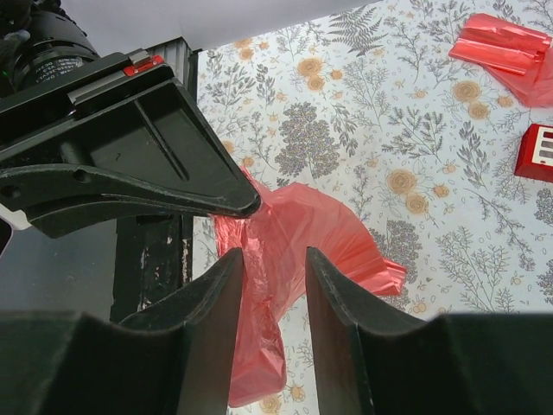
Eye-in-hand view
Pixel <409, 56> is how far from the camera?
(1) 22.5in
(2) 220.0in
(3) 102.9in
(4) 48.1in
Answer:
(1) 22.5in
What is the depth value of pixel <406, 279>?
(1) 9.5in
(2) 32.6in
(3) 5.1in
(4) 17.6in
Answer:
(4) 17.6in
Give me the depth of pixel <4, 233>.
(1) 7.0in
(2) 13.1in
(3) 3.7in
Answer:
(1) 7.0in
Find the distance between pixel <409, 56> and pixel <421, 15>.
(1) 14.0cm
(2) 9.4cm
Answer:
(2) 9.4cm
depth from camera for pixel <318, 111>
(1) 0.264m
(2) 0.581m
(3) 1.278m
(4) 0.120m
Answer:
(2) 0.581m
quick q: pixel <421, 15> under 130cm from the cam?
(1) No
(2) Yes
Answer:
(2) Yes
